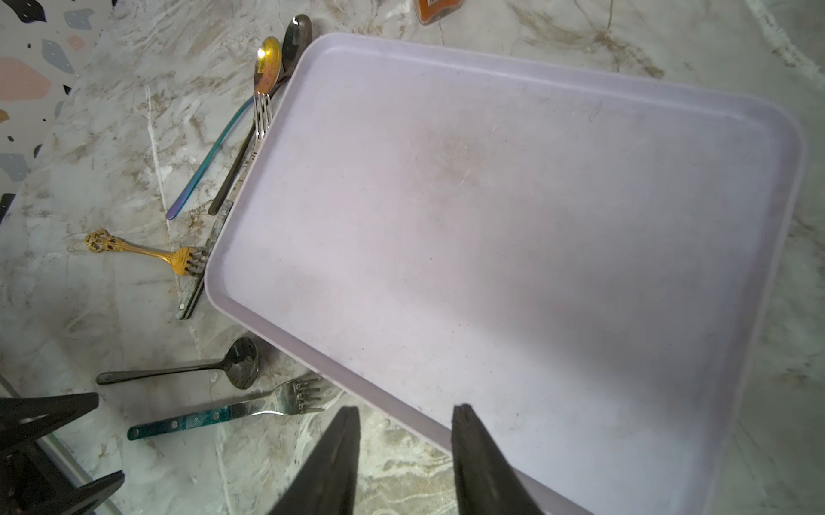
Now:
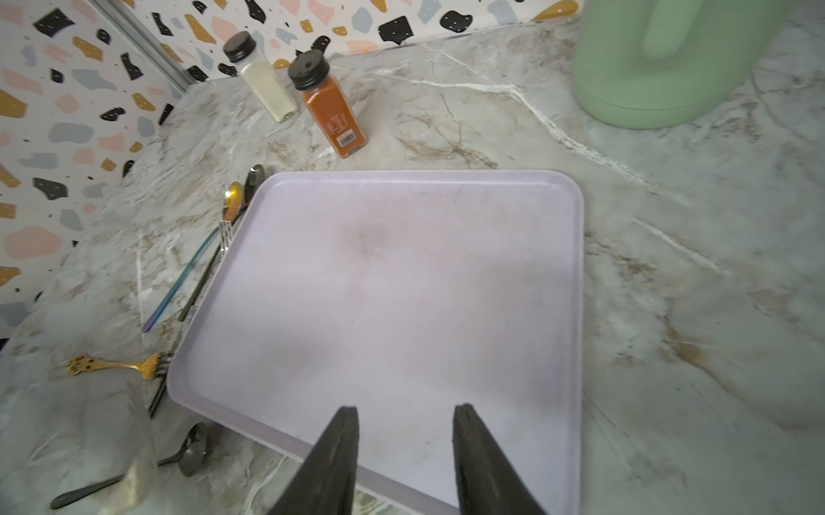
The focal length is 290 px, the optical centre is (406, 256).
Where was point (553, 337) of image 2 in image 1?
[702, 332]
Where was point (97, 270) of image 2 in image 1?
[101, 130]
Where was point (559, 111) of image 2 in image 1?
[787, 1]
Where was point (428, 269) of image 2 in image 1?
[539, 211]
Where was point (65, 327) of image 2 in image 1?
[75, 195]
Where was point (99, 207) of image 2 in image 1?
[88, 44]
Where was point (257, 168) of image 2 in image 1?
[300, 19]
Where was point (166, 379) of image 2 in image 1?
[204, 281]
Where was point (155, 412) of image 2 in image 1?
[193, 312]
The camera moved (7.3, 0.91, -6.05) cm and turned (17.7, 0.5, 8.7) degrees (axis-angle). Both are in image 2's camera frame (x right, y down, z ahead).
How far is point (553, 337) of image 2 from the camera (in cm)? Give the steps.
Same point in image 1: (702, 332)
Lens distortion: small
Without the rotation = (702, 332) rotated by (-17.7, -0.5, -8.7) degrees = (746, 384)
Shift in x = 746 - 553 = 193 px
Pixels from centre = 746 - 406 = 340 px
Depth = (focal length · move right - pixels from centre · move ahead) / shift = (290 · 7.3 - 340 · (-6.05)) / 193 = (2117 - (-2057)) / 193 = 4174 / 193 = 21.6 cm
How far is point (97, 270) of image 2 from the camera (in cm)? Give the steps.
Same point in image 1: (101, 130)
Lens distortion: small, but non-square pixels can throw off triangulation
Depth by eye ≈ 44.8 cm
